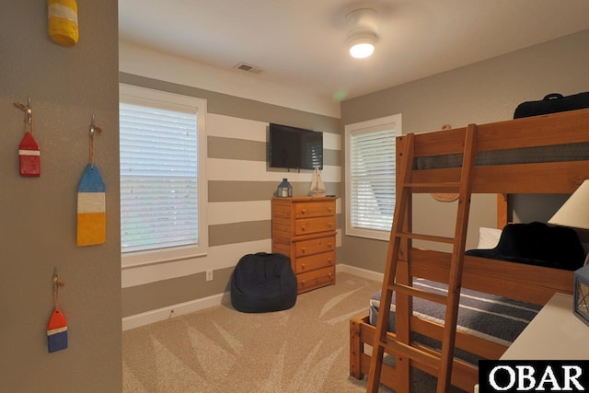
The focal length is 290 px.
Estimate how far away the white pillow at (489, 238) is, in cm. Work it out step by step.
Edge pixels: (478, 238), (500, 238)
Physical size ≈ 19.9 cm
Size in pixels = 500 - 478 = 22 px
Depth = focal length * physical size / size in pixels = 290 * 19.9 / 22 = 262.3 cm
